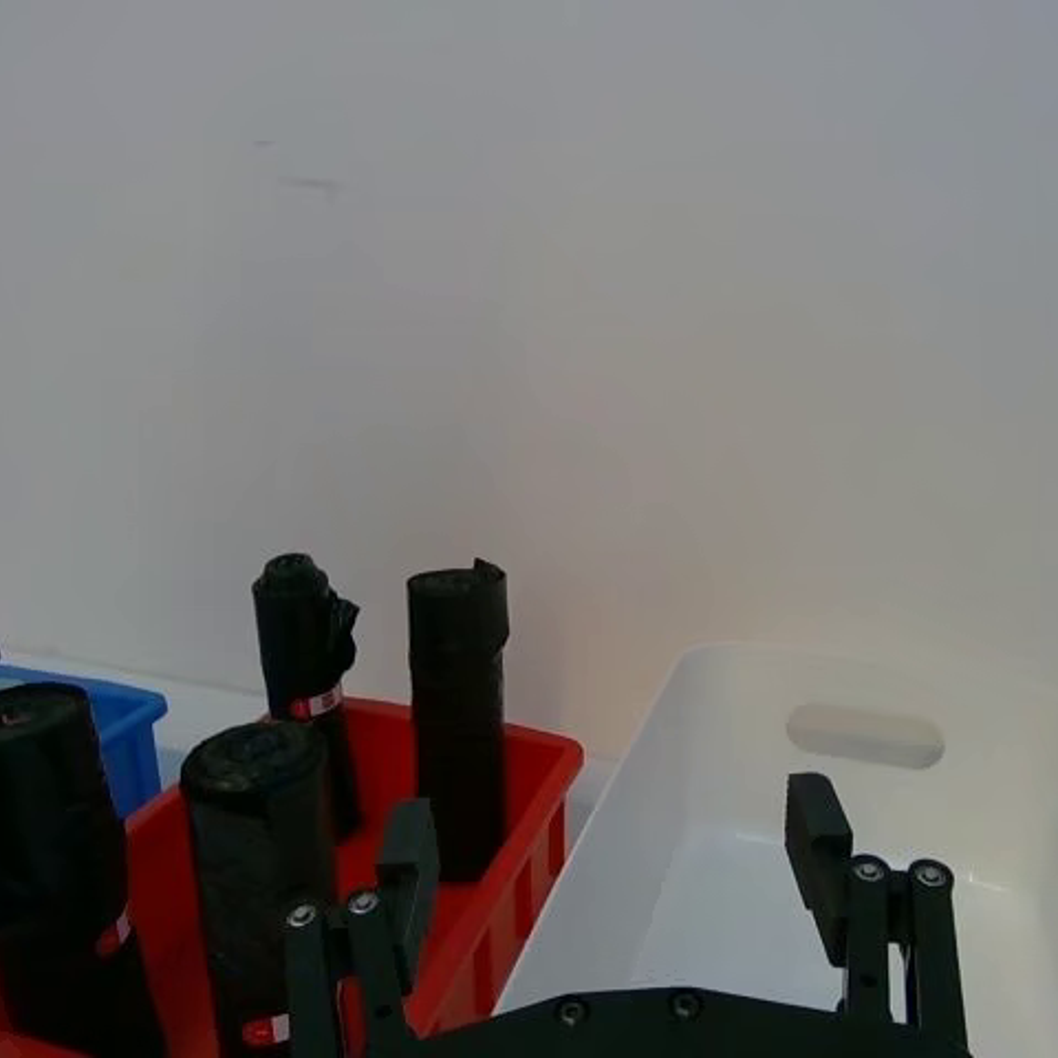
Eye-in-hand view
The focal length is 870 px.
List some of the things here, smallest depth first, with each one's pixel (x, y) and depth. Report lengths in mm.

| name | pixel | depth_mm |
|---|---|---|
| black garbage bag roll | [256, 799] | 254 |
| black garbage bag roll | [459, 618] | 406 |
| black garbage bag roll | [305, 629] | 434 |

